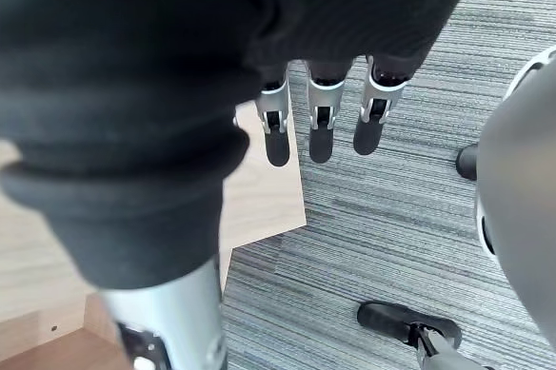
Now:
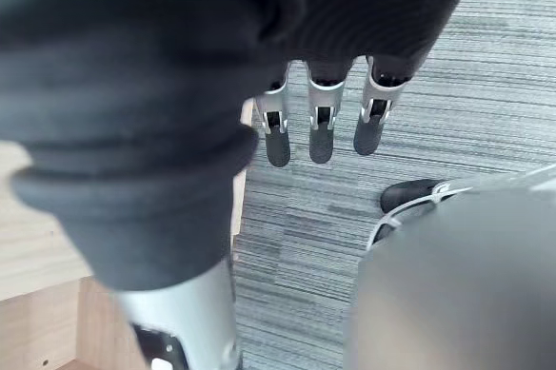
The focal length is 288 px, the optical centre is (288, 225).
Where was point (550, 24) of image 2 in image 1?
out of view
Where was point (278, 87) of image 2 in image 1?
on the gripper
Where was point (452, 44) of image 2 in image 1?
[472, 38]
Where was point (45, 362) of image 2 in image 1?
[53, 328]
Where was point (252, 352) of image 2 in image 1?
[248, 338]
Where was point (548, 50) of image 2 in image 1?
out of view
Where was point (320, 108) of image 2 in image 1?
on the gripper
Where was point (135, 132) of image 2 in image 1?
on the gripper
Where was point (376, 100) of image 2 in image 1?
on the gripper
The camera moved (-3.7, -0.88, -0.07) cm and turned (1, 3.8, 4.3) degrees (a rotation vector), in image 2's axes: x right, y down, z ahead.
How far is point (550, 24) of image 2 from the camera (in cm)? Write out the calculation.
Same point in image 1: out of view, so can't triangulate
Depth by eye ≈ 47.8 cm
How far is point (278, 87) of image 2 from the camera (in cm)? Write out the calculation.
Same point in image 1: it moves with the camera, so can't triangulate
Depth by eye ≈ 12.1 cm
